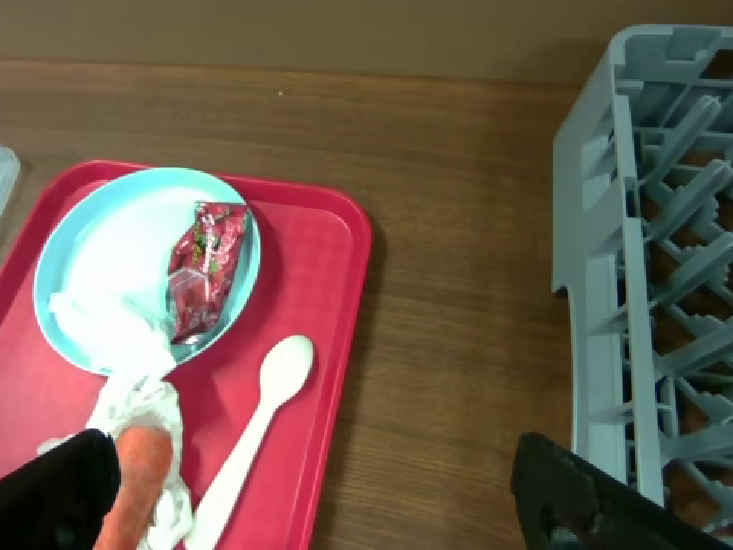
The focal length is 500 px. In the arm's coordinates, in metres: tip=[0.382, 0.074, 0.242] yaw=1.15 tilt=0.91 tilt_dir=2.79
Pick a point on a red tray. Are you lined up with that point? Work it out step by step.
Red tray: at (12, 399)
Spot straight below the gripper: (342, 506)
Gap right in the picture ≈ -0.248 m
Gap up in the picture ≈ 0.071 m
Picture right, in the arm's axes = (cos(yaw), sin(yaw)) = (cos(1.15), sin(1.15)) = (0.408, 0.913)
Picture up, in the arm's axes = (-sin(yaw), cos(yaw)) = (-0.913, 0.408)
Move = gap right × picture right + gap up × picture up = -0.248 × (0.408, 0.913) + 0.071 × (-0.913, 0.408) = (-0.166, -0.197) m
New position = tip + move = (0.382, 0.074) + (-0.166, -0.197) = (0.216, -0.123) m
Length of the move = √((-0.166)² + (-0.197)²) = 0.258 m
Lined up (within 0.02 m)? 0.258 ≥ 0.02, so no
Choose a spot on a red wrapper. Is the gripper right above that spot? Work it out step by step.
Red wrapper: at (202, 266)
Spot straight below the gripper: (342, 506)
Gap right in the picture ≈ -0.104 m
Gap up in the picture ≈ 0.167 m
Picture right, in the arm's axes = (cos(yaw), sin(yaw)) = (cos(1.15), sin(1.15)) = (0.408, 0.913)
Picture up, in the arm's axes = (-sin(yaw), cos(yaw)) = (-0.913, 0.408)
Move = gap right × picture right + gap up × picture up = -0.104 × (0.408, 0.913) + 0.167 × (-0.913, 0.408) = (-0.195, -0.027) m
New position = tip + move = (0.382, 0.074) + (-0.195, -0.027) = (0.187, 0.047) m
Length of the move = √((-0.195)² + (-0.027)²) = 0.197 m
Lined up (within 0.02 m)? 0.197 ≥ 0.02, so no
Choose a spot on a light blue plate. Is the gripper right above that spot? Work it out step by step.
Light blue plate: at (138, 208)
Spot straight below the gripper: (342, 506)
Gap right in the picture ≈ -0.174 m
Gap up in the picture ≈ 0.234 m
Picture right, in the arm's axes = (cos(yaw), sin(yaw)) = (cos(1.15), sin(1.15)) = (0.408, 0.913)
Picture up, in the arm's axes = (-sin(yaw), cos(yaw)) = (-0.913, 0.408)
Move = gap right × picture right + gap up × picture up = -0.174 × (0.408, 0.913) + 0.234 × (-0.913, 0.408) = (-0.285, -0.063) m
New position = tip + move = (0.382, 0.074) + (-0.285, -0.063) = (0.097, 0.011) m
Length of the move = √((-0.285)² + (-0.063)²) = 0.292 m
Lined up (within 0.02 m)? 0.292 ≥ 0.02, so no
